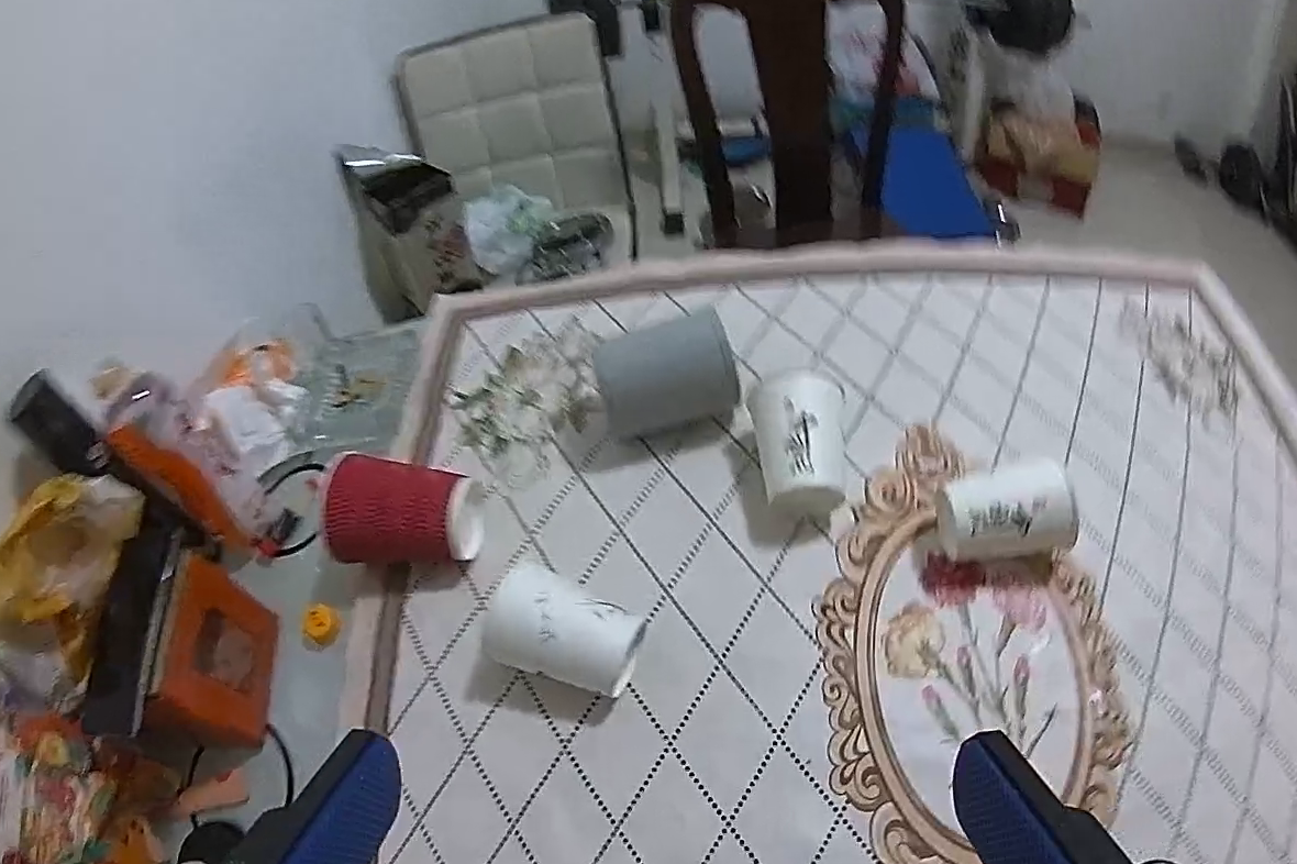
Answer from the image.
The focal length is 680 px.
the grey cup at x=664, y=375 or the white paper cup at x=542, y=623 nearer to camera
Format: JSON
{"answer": "white paper cup"}
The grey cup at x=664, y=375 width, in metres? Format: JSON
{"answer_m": 0.101}
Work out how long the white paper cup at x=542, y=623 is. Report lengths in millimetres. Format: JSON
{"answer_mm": 95}
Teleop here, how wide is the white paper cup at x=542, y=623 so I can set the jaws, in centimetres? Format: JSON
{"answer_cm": 5.9}
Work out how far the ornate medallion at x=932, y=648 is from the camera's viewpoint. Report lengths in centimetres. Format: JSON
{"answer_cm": 42.4}
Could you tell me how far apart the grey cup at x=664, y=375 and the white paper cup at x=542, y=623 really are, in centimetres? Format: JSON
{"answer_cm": 20.4}
